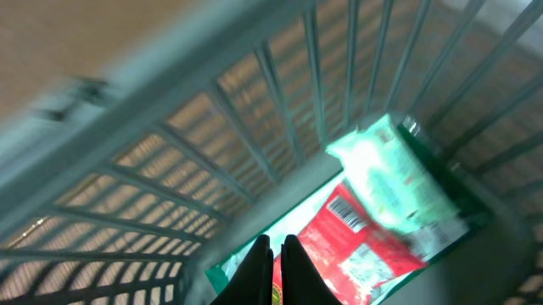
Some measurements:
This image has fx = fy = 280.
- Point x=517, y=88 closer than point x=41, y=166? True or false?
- false
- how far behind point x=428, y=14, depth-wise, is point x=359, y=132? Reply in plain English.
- Subtracting the depth of point x=428, y=14 from that of point x=359, y=132 gives 12 centimeters.
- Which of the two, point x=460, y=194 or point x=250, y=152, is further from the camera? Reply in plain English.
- Looking at point x=460, y=194 and point x=250, y=152, the one further back is point x=460, y=194.
